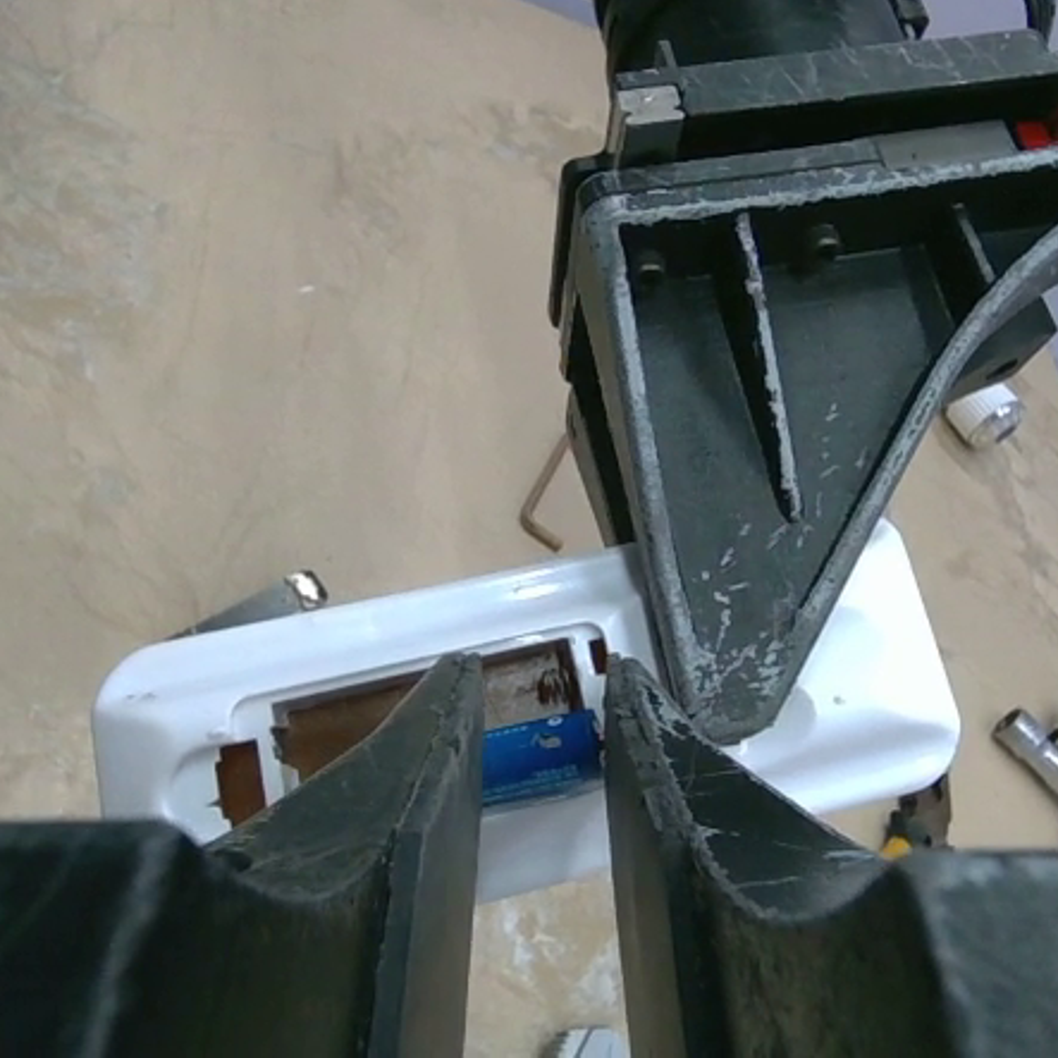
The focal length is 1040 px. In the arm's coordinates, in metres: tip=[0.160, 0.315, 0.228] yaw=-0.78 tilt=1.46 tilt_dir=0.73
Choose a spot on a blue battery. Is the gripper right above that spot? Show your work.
Blue battery: at (540, 758)
Where the gripper would land: (525, 700)
Offset right in the image: about 0.002 m
Offset up in the image: about -0.009 m
Image right, in the arm's axes = (cos(yaw), sin(yaw)) = (cos(-0.78), sin(-0.78)) = (0.711, -0.703)
Image up, in the arm's axes = (-sin(yaw), cos(yaw)) = (0.703, 0.711)
Move = offset right * image right + offset up * image up = 0.002 * (0.711, -0.703) + (-0.009) * (0.703, 0.711) = (-0.005, -0.008) m
New position = tip + move = (0.160, 0.315) + (-0.005, -0.008) = (0.155, 0.307) m
Distance to move = sqrt((-0.005)^2 + (-0.008)^2) = 0.009 m
Lined up (within 0.02 m)? 0.009 < 0.02, so yes
